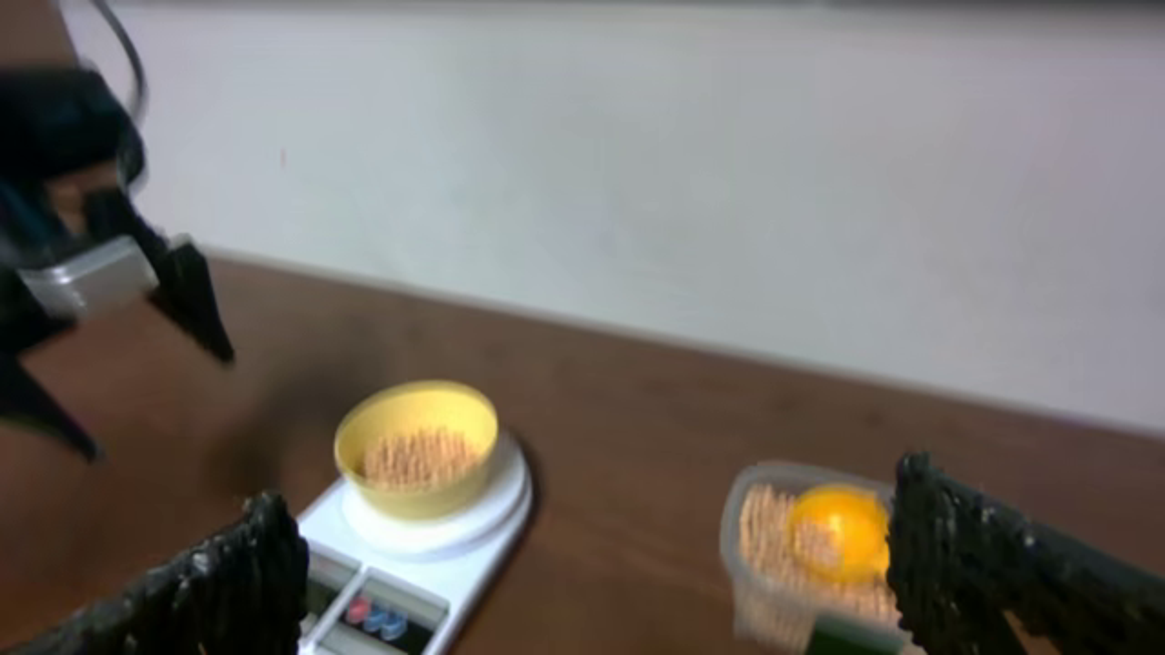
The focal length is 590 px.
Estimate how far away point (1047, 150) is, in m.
0.528
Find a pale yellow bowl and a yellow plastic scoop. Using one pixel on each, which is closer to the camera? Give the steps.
Pale yellow bowl: at (419, 406), depth ≈ 48.5 cm
Yellow plastic scoop: at (840, 519), depth ≈ 40.9 cm
Depths: 40.9 < 48.5
Answer: yellow plastic scoop
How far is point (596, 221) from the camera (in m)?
0.698
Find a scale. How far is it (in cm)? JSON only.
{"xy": [397, 572], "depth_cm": 40.0}
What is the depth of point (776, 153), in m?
0.602
